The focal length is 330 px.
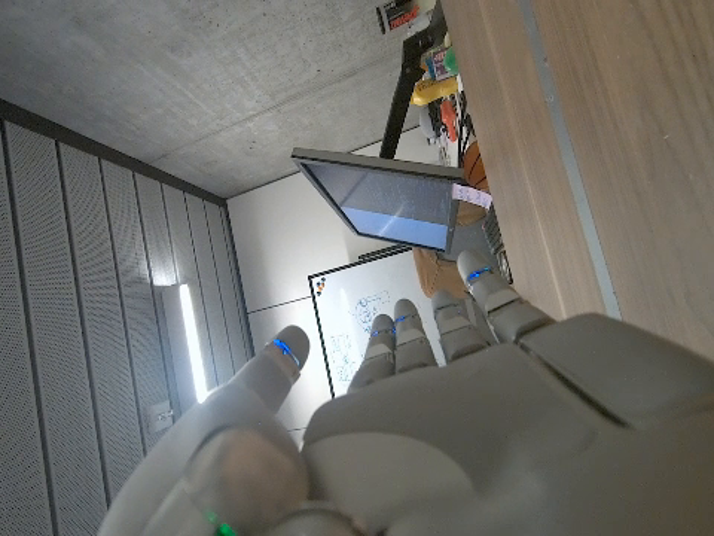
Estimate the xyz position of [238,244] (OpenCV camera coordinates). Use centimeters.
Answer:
(-95.0, -16.5, 257.6)

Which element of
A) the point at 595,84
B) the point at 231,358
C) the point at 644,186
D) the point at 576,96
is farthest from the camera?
the point at 231,358

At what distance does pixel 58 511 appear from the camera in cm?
107.6

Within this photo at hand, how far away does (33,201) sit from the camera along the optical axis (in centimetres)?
125.8

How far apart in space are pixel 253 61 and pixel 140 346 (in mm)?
1344

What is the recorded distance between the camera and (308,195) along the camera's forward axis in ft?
8.203

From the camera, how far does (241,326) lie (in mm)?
2414

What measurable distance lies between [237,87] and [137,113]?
1.594 ft

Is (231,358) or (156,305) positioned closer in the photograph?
(156,305)

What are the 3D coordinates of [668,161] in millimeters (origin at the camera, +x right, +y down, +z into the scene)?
(151, -47, 174)

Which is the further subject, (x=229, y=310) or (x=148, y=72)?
(x=229, y=310)

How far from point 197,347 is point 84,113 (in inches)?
45.00

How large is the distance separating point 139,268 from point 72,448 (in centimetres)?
81.6

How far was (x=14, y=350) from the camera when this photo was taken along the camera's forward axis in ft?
3.522

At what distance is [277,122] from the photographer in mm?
1889

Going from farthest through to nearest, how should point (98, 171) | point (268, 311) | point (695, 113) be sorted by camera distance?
point (268, 311)
point (98, 171)
point (695, 113)

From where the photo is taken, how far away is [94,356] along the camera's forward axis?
4.389ft

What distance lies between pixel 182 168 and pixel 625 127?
231.1cm

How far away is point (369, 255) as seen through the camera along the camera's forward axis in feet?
6.881

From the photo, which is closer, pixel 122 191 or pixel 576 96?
pixel 576 96

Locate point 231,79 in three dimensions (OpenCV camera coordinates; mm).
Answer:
(-570, -774, 1483)

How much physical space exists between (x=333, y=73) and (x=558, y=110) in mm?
1599

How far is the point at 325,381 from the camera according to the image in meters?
2.328
